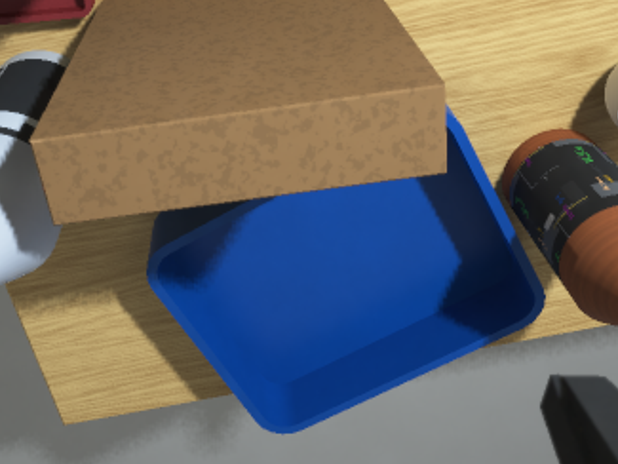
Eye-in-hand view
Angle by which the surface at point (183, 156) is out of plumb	90 degrees
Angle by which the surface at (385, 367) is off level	90 degrees
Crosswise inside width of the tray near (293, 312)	147 mm
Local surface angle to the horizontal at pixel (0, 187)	65 degrees
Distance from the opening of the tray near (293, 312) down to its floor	41 mm
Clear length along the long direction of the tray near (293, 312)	179 mm
